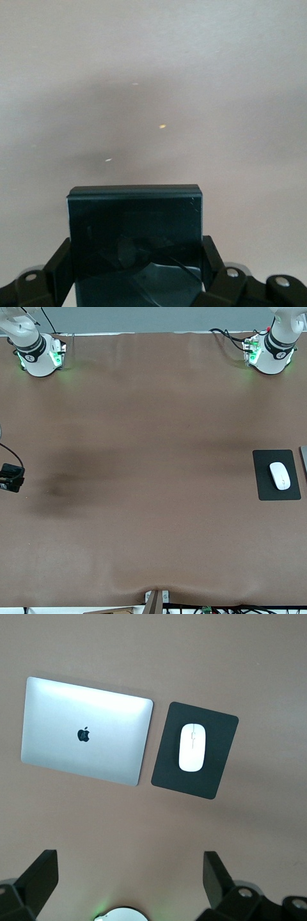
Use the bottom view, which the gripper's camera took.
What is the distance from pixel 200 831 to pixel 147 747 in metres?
0.26

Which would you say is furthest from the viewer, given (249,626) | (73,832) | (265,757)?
(73,832)

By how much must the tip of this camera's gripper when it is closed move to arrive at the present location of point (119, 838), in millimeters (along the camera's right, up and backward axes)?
(-74, -126, -493)

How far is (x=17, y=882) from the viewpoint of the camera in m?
0.11

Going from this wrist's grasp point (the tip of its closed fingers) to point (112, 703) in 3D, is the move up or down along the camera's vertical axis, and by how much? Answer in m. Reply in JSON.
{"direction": "up", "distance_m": 0.214}

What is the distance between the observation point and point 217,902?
120 mm

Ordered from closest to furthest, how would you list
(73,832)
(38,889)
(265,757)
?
(38,889), (265,757), (73,832)

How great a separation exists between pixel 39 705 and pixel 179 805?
1.374ft

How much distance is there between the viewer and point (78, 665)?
0.57m

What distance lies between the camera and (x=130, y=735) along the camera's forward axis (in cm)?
59.0

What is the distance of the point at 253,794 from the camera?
0.62 meters

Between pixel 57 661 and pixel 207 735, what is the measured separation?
39.1 cm

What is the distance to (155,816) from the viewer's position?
63.9 centimetres

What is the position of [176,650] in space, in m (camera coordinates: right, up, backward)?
(0.052, 0.263, -0.557)

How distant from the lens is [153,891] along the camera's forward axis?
2.246 feet

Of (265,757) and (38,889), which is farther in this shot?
(265,757)

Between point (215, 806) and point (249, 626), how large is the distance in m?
0.42

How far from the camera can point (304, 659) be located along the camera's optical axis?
21.71 inches

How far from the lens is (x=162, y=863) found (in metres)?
0.67

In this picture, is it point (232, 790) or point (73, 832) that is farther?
point (73, 832)

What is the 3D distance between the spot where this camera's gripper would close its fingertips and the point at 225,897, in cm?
7.4

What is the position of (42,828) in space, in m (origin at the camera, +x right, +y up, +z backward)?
(-0.299, -0.164, -0.658)

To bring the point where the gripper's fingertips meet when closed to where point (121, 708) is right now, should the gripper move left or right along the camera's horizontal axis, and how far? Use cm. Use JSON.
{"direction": "left", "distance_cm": 6.0}

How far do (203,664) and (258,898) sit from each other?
545mm

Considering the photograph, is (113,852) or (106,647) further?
(113,852)

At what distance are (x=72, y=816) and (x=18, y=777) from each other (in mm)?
172

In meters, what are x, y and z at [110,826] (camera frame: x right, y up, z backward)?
(-0.113, -0.154, -0.649)
